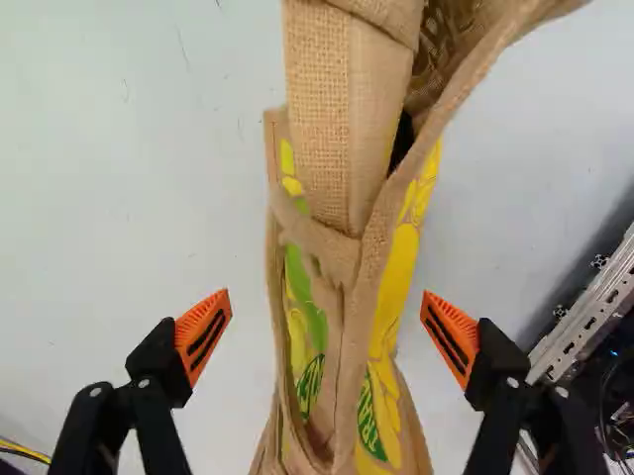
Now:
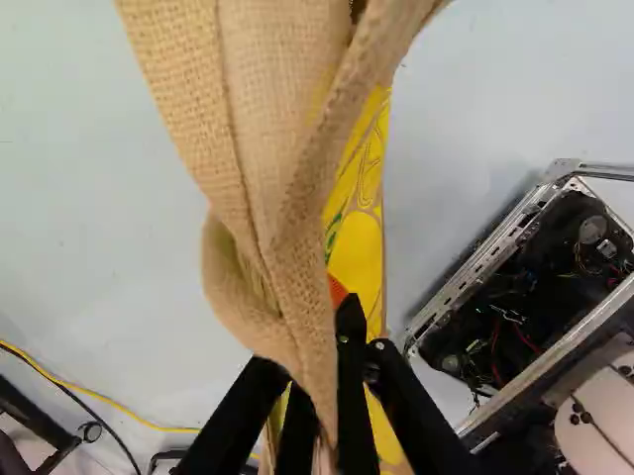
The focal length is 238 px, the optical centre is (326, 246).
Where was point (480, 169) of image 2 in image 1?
[590, 150]
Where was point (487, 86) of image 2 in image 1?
[585, 26]
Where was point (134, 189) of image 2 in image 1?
[112, 271]
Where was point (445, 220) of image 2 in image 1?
[543, 231]
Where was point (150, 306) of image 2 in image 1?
hidden
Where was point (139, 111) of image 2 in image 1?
[93, 172]
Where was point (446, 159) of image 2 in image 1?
[537, 145]
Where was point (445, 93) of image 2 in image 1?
[524, 47]
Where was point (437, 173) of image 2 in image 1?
[525, 168]
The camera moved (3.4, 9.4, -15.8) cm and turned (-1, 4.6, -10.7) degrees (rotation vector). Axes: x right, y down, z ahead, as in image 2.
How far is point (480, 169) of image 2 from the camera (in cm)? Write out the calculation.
In image 1: (590, 150)
Lens distortion: too large to triangulate
Estimated depth ≈ 51.4 cm
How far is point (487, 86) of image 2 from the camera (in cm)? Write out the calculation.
In image 1: (585, 26)
Lens distortion: too large to triangulate
Estimated depth ≈ 45.6 cm
